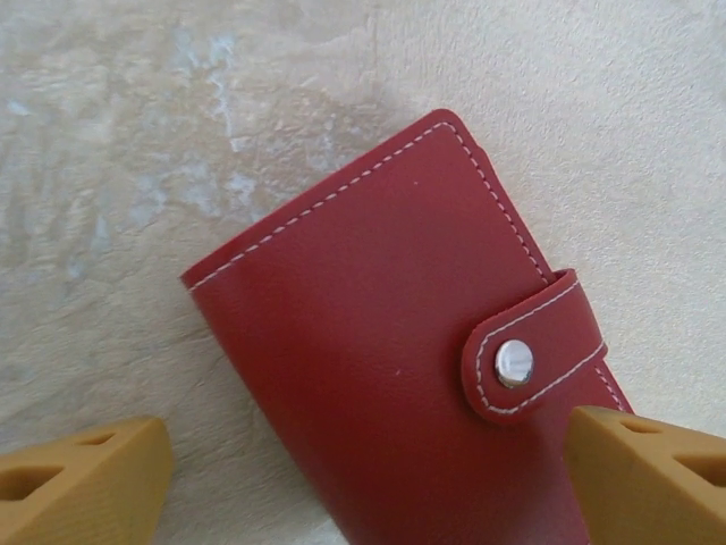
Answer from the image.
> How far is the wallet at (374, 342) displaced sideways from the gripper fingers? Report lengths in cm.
right 0.2
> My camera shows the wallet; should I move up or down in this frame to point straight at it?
up
